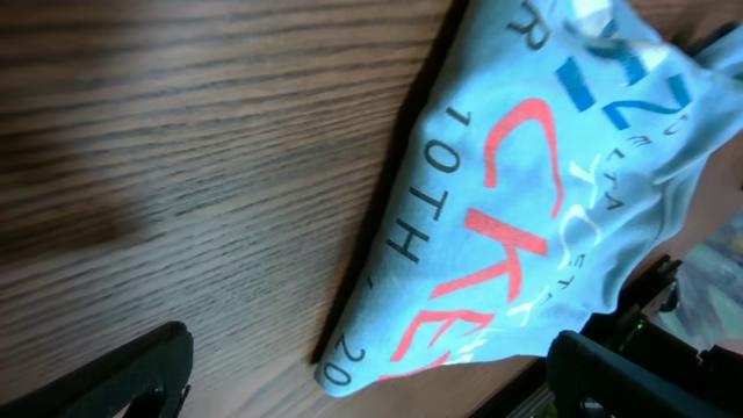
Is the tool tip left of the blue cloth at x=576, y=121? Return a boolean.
true
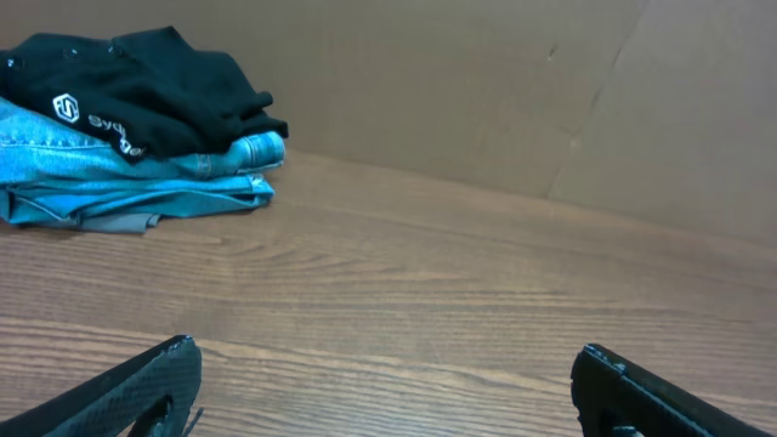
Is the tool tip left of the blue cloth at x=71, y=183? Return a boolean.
false
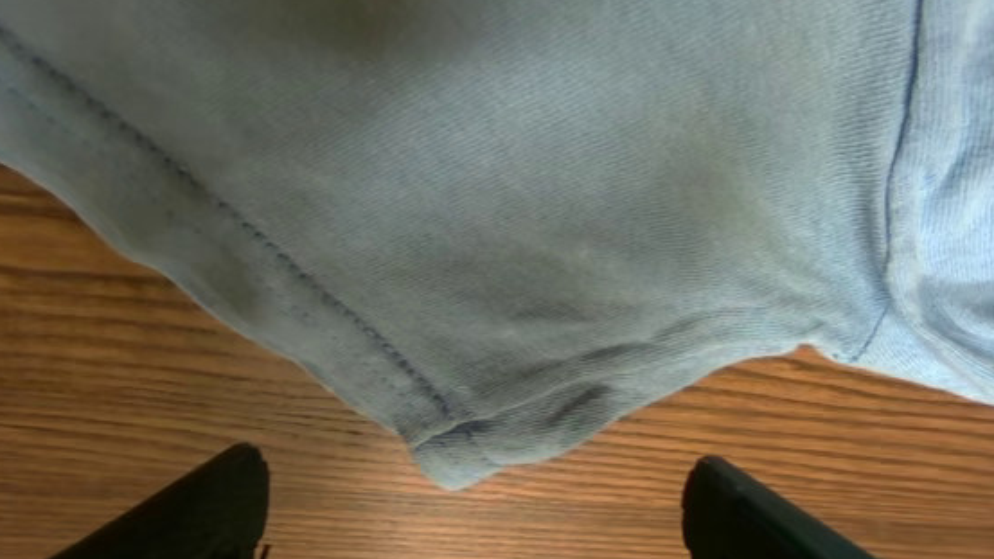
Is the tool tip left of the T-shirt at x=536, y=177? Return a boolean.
true
